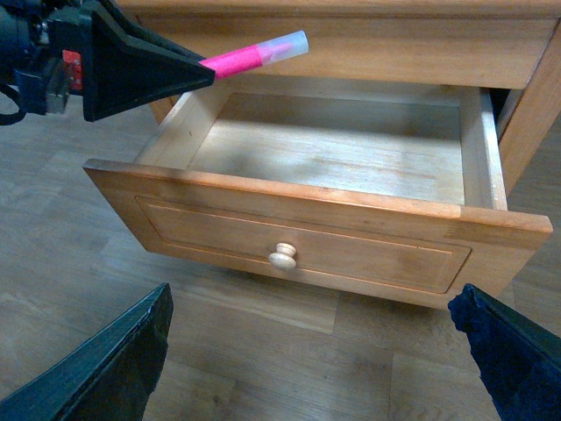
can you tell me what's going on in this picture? a black robot gripper is holding a pink marker over an open, empty wooden drawer, with a wood floor below.
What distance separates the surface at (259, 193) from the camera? 271 millimeters
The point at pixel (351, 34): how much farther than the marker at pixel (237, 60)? 70 millimeters
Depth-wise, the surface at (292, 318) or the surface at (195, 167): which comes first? the surface at (195, 167)
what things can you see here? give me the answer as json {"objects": ["pink marker", "open wooden drawer", "round drawer knob", "wooden cabinet", "black robot gripper", "wood floor"]}
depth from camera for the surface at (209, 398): 561 millimeters
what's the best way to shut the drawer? push its front gently inward
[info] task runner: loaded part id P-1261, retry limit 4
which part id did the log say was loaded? P-1261
